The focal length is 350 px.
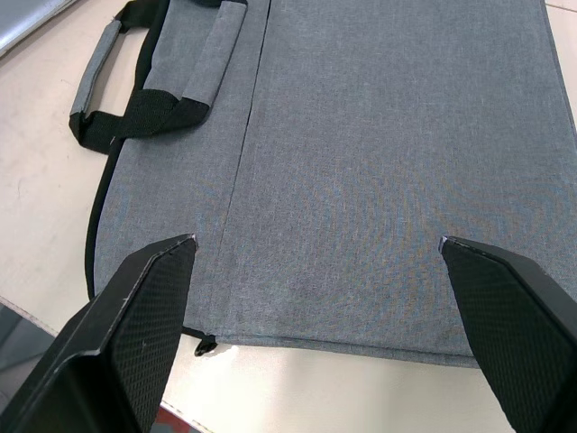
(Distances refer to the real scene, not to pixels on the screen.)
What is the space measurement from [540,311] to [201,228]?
0.508 ft

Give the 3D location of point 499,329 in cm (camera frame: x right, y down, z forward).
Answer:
(4.5, 2.5, 7.6)

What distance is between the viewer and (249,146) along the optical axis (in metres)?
0.204

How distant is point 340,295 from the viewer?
0.548 ft

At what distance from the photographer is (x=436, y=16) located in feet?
0.784

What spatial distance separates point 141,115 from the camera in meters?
0.209

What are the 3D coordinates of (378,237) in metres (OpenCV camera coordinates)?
(0.044, 0.012, 0.177)

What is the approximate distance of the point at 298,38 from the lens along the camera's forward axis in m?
0.235

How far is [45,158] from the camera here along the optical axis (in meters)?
0.239

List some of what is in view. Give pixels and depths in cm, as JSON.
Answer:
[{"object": "grey fabric", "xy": [315, 240], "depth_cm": 17.8}]

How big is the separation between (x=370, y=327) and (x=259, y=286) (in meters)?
0.055

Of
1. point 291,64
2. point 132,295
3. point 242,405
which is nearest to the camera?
point 132,295

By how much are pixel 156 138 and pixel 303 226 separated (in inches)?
4.16

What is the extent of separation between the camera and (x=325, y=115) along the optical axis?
208 millimetres

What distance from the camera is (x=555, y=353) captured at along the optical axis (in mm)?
60

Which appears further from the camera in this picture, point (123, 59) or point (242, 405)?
point (123, 59)

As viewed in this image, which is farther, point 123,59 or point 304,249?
point 123,59

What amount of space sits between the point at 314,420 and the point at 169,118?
0.581 feet
